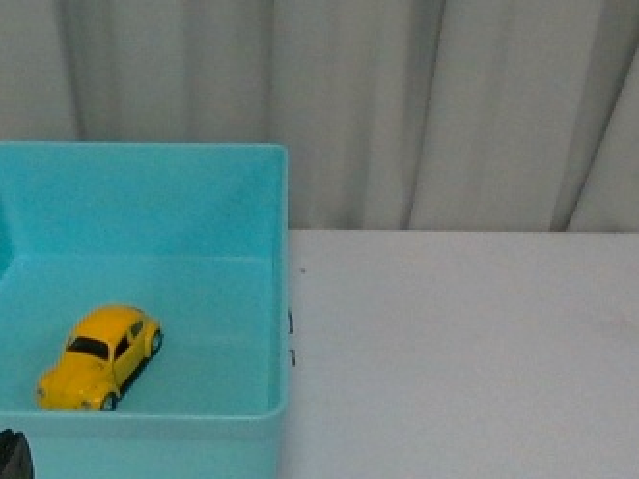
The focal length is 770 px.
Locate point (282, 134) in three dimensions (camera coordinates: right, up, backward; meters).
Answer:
(-0.029, 0.080, -0.595)

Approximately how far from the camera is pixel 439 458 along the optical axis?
1.488 feet

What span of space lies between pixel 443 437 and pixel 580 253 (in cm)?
30.7

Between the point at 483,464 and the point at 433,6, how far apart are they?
32.0 centimetres

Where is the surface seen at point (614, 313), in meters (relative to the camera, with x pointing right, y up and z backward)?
(0.234, -0.060, -0.629)

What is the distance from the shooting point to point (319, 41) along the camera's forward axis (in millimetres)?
564

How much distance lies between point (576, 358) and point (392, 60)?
25.3 centimetres

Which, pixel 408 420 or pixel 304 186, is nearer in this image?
pixel 408 420

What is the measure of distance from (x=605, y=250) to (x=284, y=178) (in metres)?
0.333

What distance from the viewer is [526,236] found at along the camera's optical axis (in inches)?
28.64

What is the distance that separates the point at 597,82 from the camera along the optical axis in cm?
62.4

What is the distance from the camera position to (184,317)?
564 mm

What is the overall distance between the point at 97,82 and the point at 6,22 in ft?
0.252

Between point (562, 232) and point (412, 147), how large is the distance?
0.682 feet

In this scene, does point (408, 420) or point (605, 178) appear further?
point (605, 178)

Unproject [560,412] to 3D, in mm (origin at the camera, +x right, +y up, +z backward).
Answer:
(155, -112, -503)

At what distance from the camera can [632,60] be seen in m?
0.615

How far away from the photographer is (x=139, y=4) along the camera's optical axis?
21.62 inches

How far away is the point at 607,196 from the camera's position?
654mm

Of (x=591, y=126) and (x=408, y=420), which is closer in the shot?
(x=408, y=420)

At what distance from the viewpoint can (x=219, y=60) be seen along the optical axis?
22.83 inches
